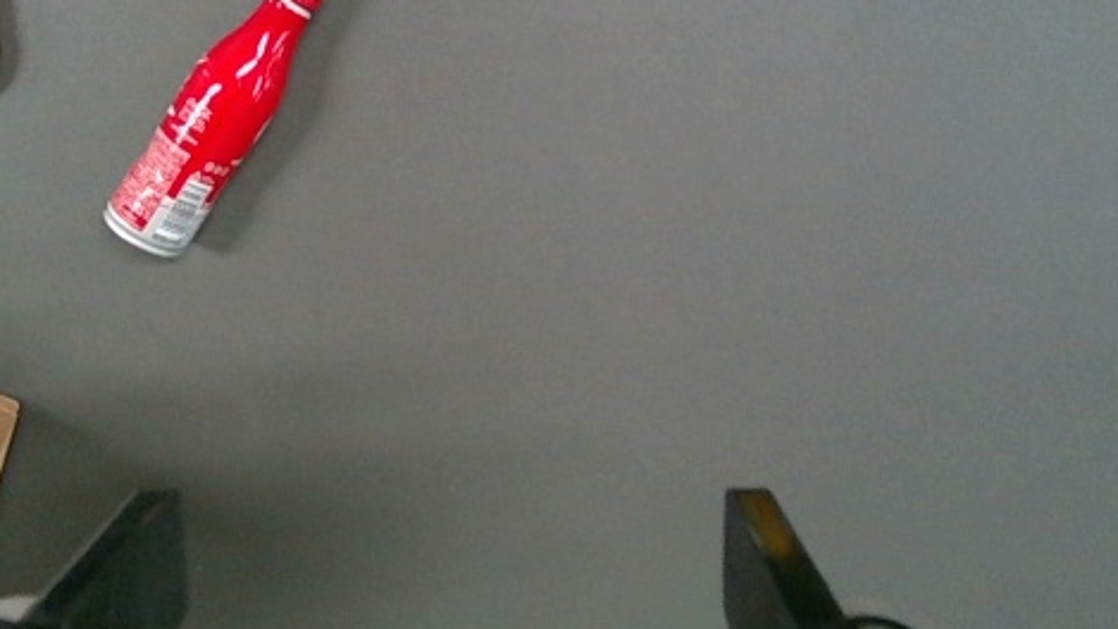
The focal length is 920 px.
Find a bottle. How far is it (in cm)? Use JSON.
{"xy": [230, 96], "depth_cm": 52.4}
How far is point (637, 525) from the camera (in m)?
0.612
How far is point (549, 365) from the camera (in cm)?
59.6
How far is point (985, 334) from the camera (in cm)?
59.5
